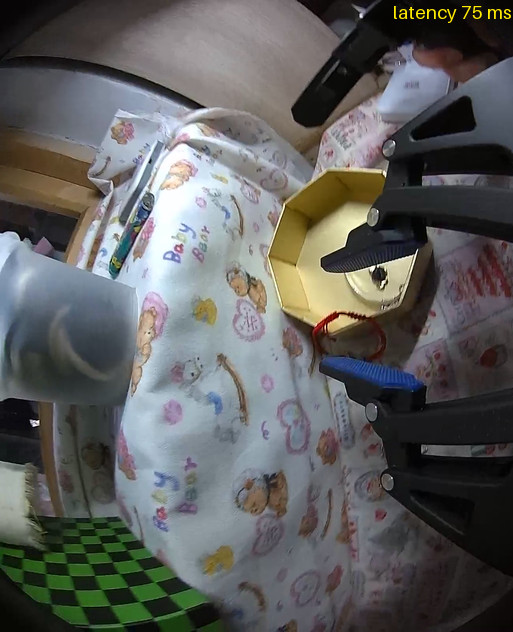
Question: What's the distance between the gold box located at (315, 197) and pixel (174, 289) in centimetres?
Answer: ~14.6 cm.

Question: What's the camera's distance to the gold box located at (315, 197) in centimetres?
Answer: ~18.8 cm.

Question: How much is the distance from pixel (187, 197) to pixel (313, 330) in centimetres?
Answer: ~14.4 cm.

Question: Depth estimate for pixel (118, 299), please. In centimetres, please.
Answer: ~11.6 cm.

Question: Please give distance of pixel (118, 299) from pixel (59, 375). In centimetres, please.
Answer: ~5.3 cm.

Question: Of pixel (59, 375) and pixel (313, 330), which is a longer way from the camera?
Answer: Pixel (313, 330).

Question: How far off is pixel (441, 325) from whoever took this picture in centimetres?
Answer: ~13.1 cm.

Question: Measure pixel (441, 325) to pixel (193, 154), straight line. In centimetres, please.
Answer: ~24.5 cm.

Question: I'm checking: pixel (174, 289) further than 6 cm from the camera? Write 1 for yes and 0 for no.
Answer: 1

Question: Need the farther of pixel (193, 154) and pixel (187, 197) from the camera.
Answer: Pixel (193, 154).

